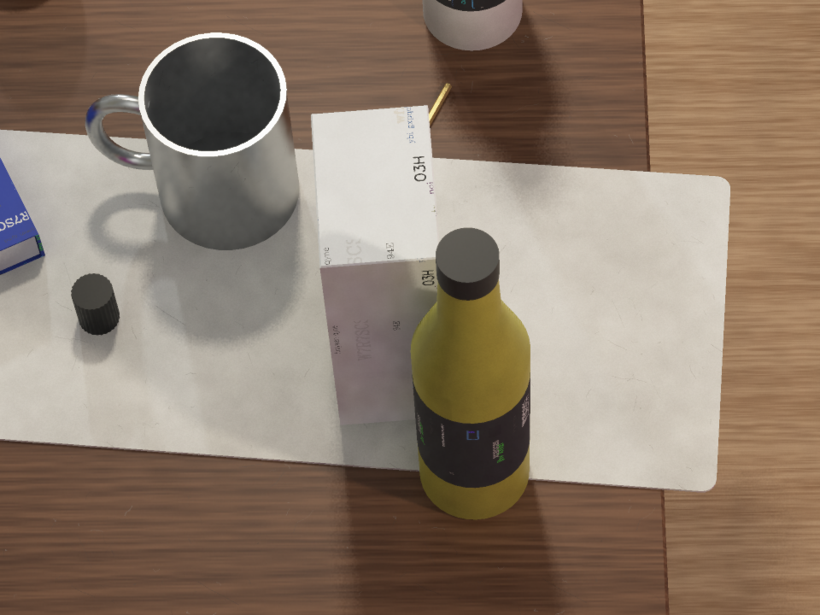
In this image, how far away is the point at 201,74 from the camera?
149.5cm

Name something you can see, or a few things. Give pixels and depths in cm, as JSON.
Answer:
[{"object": "cap", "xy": [95, 304], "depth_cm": 146.7}, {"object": "box", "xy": [375, 252], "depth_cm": 130.9}]

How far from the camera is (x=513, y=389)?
131.4 centimetres

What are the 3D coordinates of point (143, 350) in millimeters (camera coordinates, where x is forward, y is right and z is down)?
(1485, -150, 24)

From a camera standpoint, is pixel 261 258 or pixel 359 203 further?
pixel 261 258

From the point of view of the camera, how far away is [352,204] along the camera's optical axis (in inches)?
52.10

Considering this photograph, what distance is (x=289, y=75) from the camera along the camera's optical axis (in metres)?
1.575

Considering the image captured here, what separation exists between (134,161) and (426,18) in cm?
20.1

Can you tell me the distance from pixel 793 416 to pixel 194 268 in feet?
2.675

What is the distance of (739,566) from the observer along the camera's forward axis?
6.967ft

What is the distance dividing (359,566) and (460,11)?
0.342 metres

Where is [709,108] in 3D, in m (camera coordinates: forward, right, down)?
(2.339, 0.265, -0.176)

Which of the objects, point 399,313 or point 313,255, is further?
point 313,255

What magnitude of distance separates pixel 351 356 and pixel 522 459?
105 mm

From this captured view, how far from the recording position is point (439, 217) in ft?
4.991

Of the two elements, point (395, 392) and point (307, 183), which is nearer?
point (395, 392)

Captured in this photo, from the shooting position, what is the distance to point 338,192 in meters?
1.327

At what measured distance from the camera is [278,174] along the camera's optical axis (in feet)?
4.843
